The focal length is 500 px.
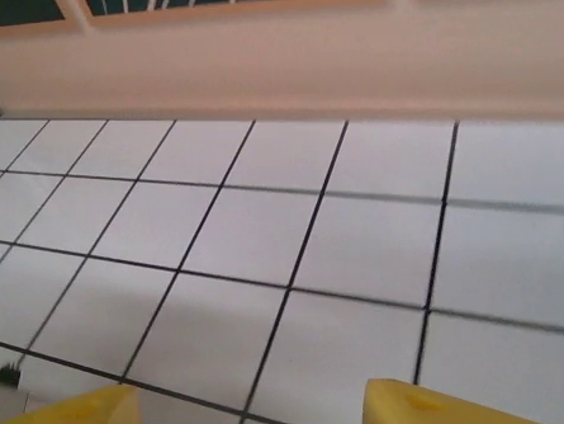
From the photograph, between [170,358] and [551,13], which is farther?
[551,13]

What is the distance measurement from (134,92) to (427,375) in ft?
1.556

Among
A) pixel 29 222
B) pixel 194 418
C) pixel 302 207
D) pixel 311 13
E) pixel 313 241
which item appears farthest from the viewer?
pixel 29 222

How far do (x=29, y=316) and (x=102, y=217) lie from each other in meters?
0.117

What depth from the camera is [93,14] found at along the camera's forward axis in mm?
545

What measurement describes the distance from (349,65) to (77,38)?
323 mm

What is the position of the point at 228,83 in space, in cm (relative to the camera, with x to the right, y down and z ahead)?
(-6.0, -14.3, 55.7)

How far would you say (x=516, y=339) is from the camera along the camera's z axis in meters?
0.321

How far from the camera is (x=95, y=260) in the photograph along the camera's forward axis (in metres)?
0.446

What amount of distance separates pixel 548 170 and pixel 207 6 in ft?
1.117

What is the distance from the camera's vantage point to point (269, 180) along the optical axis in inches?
18.41

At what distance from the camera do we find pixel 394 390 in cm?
8.4

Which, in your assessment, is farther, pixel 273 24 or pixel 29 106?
pixel 29 106

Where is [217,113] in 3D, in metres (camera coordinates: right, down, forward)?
(-0.073, -0.110, 0.562)

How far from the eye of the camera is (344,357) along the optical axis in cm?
33.5

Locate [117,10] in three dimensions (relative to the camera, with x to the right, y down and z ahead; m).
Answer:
(-0.178, -0.218, 0.532)

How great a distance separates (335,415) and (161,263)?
0.198 meters

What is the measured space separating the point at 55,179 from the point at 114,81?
0.149 meters

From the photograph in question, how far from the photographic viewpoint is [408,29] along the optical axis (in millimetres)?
453

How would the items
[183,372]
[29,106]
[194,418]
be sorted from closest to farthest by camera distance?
[194,418], [183,372], [29,106]

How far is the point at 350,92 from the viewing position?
51.6 cm

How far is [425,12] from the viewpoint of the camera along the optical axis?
1.434 ft

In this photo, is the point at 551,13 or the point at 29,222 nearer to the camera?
the point at 551,13
